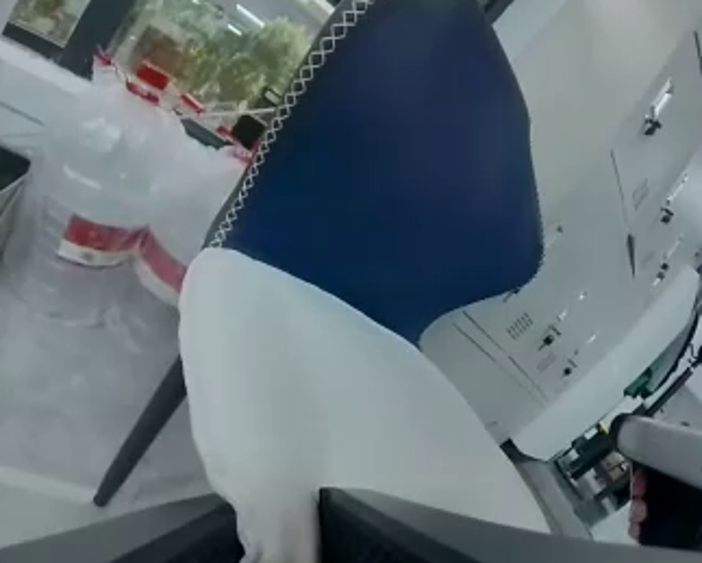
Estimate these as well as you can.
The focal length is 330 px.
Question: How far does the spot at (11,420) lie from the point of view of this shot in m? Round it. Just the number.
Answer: 0.33

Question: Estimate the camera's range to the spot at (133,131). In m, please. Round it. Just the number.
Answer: 0.49

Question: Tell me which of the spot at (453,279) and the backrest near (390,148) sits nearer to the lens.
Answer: backrest near (390,148)

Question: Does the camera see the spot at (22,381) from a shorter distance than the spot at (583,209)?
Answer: Yes.

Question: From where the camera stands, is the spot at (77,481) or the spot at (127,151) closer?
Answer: spot at (77,481)

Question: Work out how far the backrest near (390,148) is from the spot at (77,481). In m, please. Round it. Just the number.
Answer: 0.65

